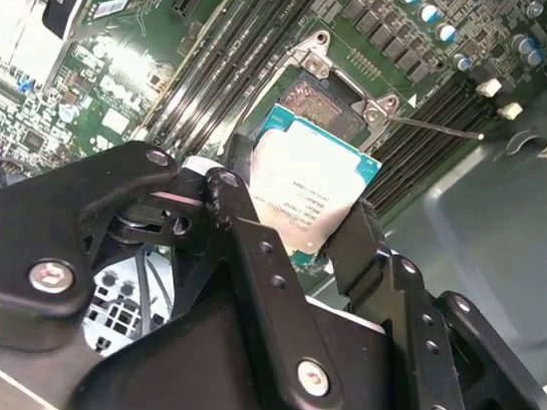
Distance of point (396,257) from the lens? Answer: Looks like 5 inches.
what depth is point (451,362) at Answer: Estimated at 3 inches.
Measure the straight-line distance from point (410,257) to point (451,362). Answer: I get 7 inches.
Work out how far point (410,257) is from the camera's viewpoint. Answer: Roughly 10 inches from the viewpoint.
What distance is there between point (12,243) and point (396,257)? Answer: ~4 inches
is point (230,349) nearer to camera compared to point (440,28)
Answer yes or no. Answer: Yes
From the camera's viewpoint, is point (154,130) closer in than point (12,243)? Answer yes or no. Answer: No
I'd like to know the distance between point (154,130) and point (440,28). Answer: Looks like 7 inches.
